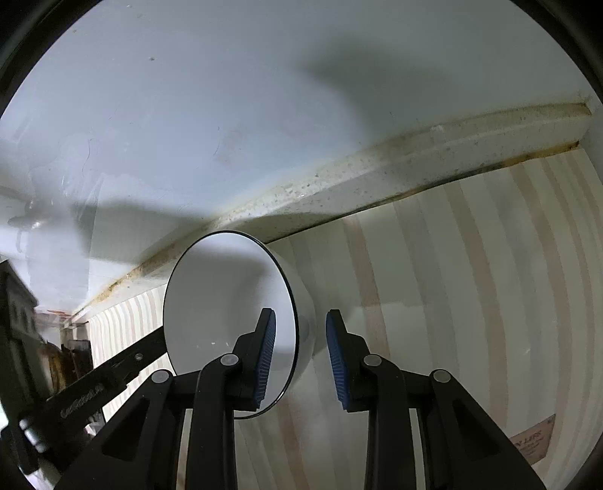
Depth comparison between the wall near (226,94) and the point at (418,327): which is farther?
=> The point at (418,327)
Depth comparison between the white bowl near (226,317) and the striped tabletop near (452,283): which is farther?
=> The white bowl
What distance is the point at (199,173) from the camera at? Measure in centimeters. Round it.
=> About 11 cm
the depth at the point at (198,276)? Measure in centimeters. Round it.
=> About 16 cm
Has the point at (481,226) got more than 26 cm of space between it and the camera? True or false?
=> False
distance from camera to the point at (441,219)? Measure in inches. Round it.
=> About 5 in
